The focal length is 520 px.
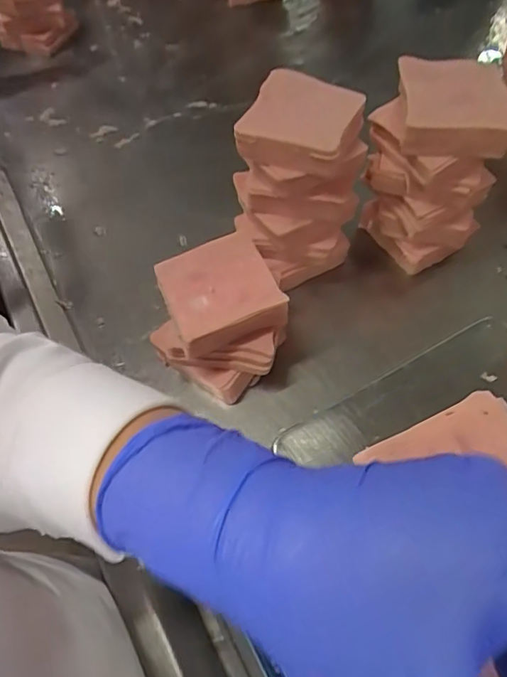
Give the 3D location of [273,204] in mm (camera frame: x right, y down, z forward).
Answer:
(18, -124, 484)

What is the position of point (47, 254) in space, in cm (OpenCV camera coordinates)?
(-23.9, -9.7, 60.5)

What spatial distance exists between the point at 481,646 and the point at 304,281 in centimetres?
44.9

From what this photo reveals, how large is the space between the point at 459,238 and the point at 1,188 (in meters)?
0.568

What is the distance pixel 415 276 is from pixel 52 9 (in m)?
0.710

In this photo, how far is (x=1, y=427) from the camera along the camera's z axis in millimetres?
211

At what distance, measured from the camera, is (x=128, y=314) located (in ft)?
2.163

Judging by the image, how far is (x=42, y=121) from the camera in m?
0.732

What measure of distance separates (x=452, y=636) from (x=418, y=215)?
44.0 cm

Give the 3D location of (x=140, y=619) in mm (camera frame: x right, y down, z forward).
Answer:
(-81, 203, 377)

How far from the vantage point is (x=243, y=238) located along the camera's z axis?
47.3 cm

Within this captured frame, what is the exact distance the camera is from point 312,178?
450 mm

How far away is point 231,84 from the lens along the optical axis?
808 mm

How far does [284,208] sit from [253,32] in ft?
1.909

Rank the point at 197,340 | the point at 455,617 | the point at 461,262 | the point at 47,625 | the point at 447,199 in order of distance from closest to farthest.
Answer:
the point at 455,617 → the point at 47,625 → the point at 197,340 → the point at 447,199 → the point at 461,262

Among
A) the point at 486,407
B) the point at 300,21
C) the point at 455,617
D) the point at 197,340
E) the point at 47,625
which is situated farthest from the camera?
the point at 300,21

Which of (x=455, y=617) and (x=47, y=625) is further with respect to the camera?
(x=47, y=625)

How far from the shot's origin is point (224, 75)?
2.651ft

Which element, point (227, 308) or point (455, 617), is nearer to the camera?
point (455, 617)

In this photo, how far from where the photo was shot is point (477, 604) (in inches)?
4.77

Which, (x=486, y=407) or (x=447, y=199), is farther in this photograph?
(x=447, y=199)

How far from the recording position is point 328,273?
1.879 ft

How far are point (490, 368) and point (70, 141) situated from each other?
62.2 cm
